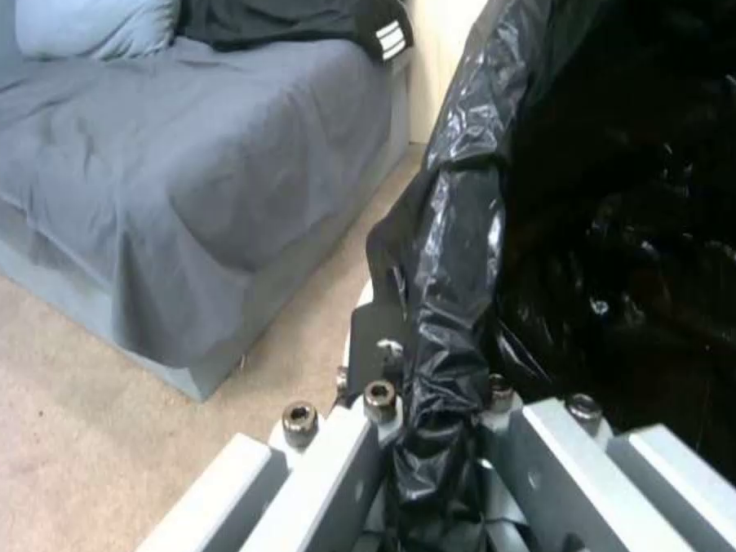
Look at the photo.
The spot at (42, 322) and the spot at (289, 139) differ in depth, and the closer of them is the spot at (289, 139).
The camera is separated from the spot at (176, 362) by 52 cm.
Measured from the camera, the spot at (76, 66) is 97 cm away.
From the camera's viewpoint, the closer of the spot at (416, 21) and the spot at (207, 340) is the spot at (207, 340).
